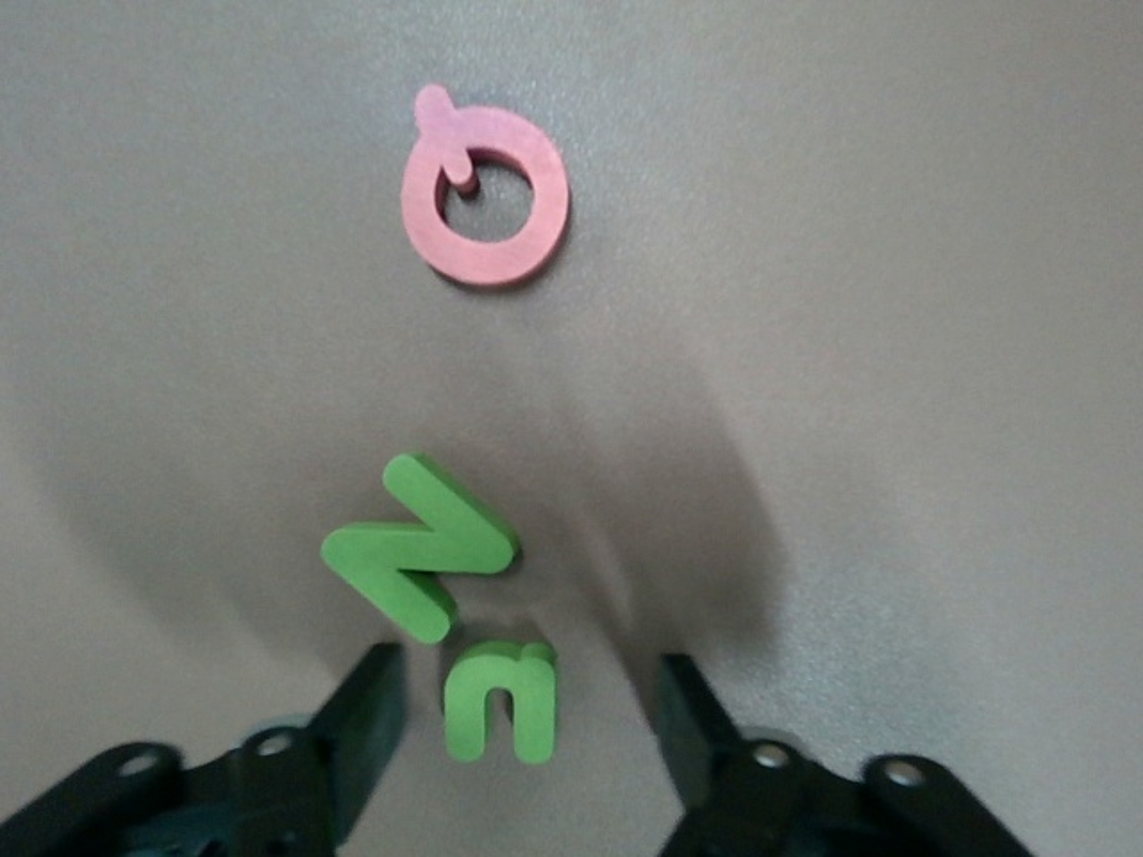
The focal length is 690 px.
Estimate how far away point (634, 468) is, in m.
0.15
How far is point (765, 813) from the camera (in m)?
0.09
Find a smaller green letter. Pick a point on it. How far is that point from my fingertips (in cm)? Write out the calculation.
Where the fingertips would meet: pixel (533, 697), depth ≈ 16.4 cm
Smaller green letter: pixel (518, 668), depth ≈ 14.4 cm
Forward = object depth - fingertip depth = 14.4 - 16.4 = -2.0 cm
Right of the fingertips ≈ -0.2 cm
Down from the fingertips ≈ -1.4 cm
Straight-line distance = sqrt(forward^2 + right^2 + down^2) = sqrt((-2.0)^2 + (-0.2)^2 + (-1.4)^2) = 2.4 cm
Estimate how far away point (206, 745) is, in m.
0.16
